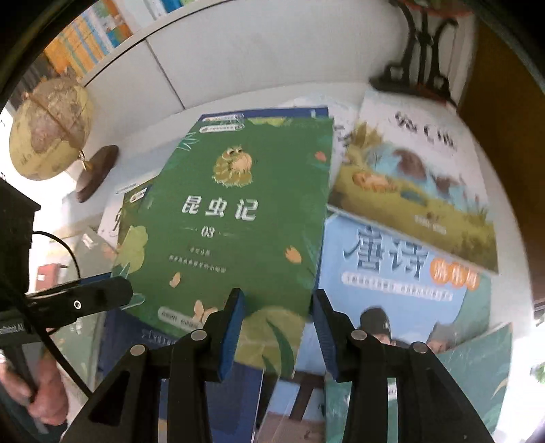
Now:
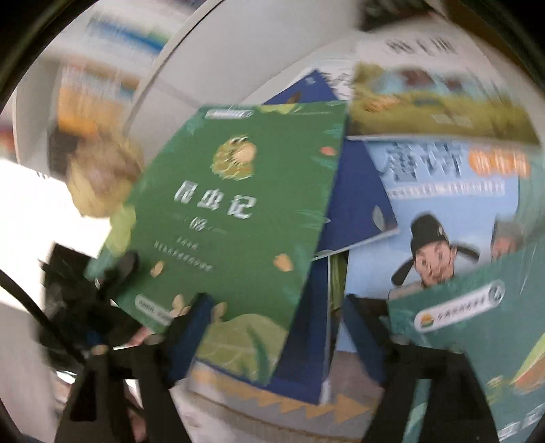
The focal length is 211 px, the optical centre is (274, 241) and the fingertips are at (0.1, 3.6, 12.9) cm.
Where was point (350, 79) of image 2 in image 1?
[345, 136]
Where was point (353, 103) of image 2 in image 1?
[342, 167]
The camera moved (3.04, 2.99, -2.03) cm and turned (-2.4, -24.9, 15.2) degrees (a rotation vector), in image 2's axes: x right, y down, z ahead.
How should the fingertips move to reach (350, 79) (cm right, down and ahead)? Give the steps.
In image 1: (345, 136)
Lens distortion: too large to triangulate
Depth ~ 16.0 cm
Right of the camera ~ 7.8 cm
Down from the camera ~ -16.9 cm
Offset = (right, down, depth) - fingertips = (7.8, -16.9, 16.0) - (0.1, 3.6, 12.9) = (7.7, -20.5, 3.1) cm
Between the fingers? no
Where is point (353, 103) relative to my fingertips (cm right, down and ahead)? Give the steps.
In image 1: (342, 167)
Lens distortion: too large to triangulate
Depth ~ 14.1 cm
Right of the camera ~ 6.6 cm
Down from the camera ~ -11.7 cm
Offset = (right, down, depth) - fingertips = (6.6, -11.7, 14.1) - (0.1, 3.6, 12.9) = (6.5, -15.3, 1.2) cm
Between the fingers? no
